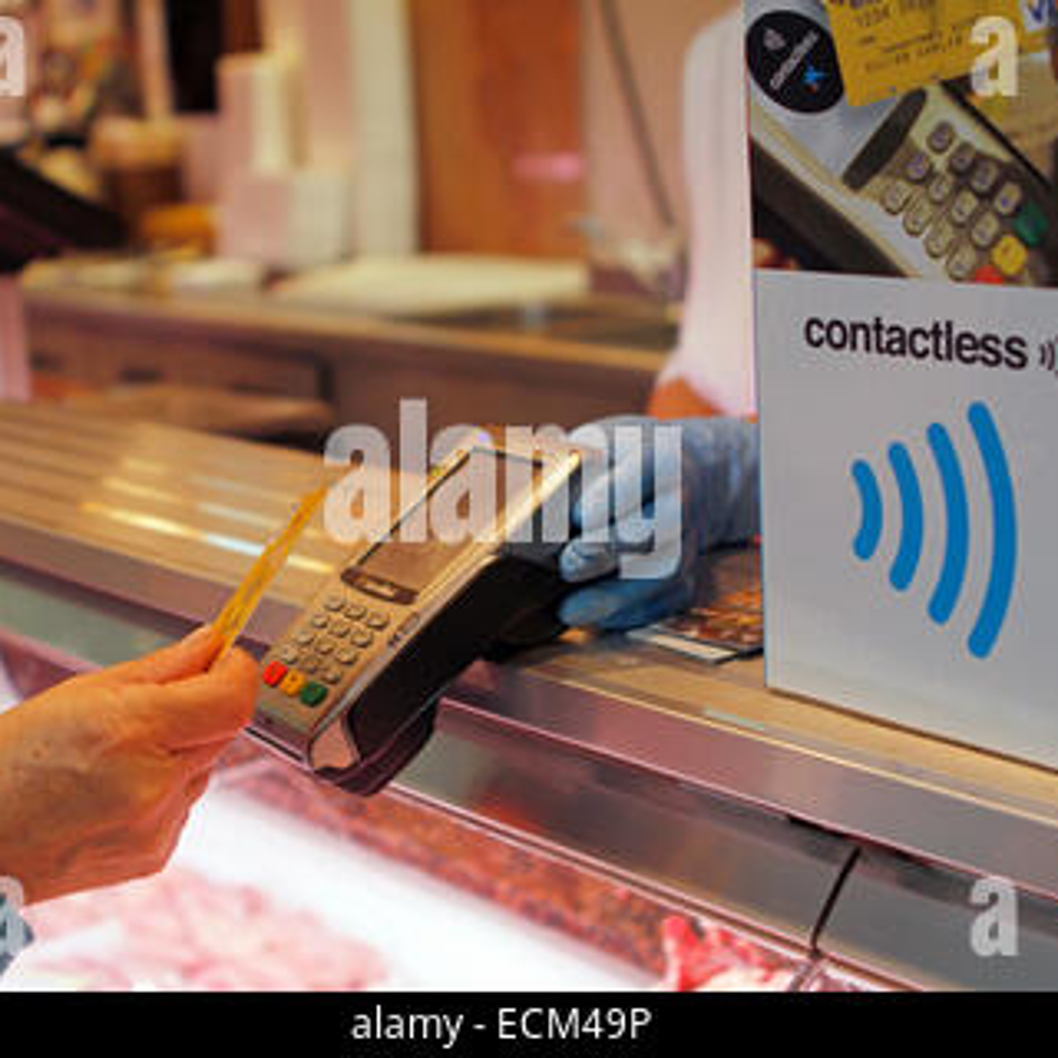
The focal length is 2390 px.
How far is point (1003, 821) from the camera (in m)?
0.851
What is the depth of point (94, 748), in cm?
92.9
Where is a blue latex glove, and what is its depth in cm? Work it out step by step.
Position in the image: (656, 514)
Edge pixels: (573, 623), (729, 421)
Size in the image = √((729 − 573)² + (623 − 421)²) = 255 px
Physical size ≈ 10.7 cm
Depth = focal length × physical size ÷ size in the image = 2390 × 10.7 ÷ 255 = 100.3 cm
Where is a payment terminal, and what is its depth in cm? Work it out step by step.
Position in the image: (421, 613)
Edge pixels: (292, 758), (570, 447)
Size in the image = √((570 − 292)² + (758 − 447)²) = 417 px
Physical size ≈ 16.9 cm
Depth = focal length × physical size ÷ size in the image = 2390 × 16.9 ÷ 417 = 96.9 cm
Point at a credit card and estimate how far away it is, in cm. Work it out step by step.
Position in the image: (262, 573)
Edge pixels: (219, 656), (322, 487)
Size in the image = √((322 − 219)² + (656 − 487)²) = 198 px
Physical size ≈ 7.9 cm
Depth = focal length × physical size ÷ size in the image = 2390 × 7.9 ÷ 198 = 95.4 cm
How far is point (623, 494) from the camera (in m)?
0.982
